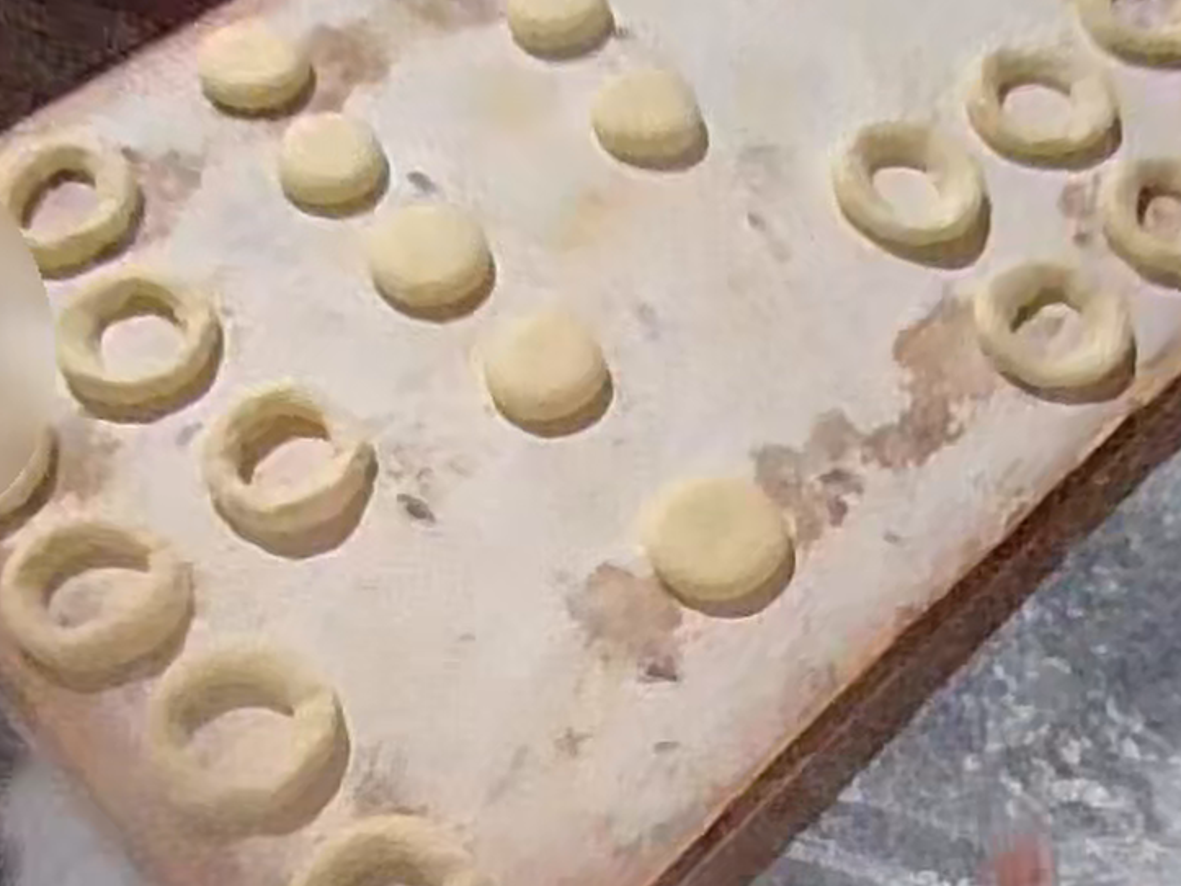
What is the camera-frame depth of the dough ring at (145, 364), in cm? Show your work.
Opposite edges: (57, 346), (223, 346)
True size across the view ≈ 6.5 cm
Size in the image = 223 - 57 = 166 px
Focal length ≈ 1250 px
Distance = focal length × true size / size in the image = 1250 × 6.5 / 166 = 48.9 cm
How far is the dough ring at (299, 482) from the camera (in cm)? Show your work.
Opposite edges: (221, 417), (352, 533)
True size across the view ≈ 6.5 cm
Size in the image = √((352 - 221)² + (533 - 417)²) = 175 px
Distance = focal length × true size / size in the image = 1250 × 6.5 / 175 = 46.4 cm
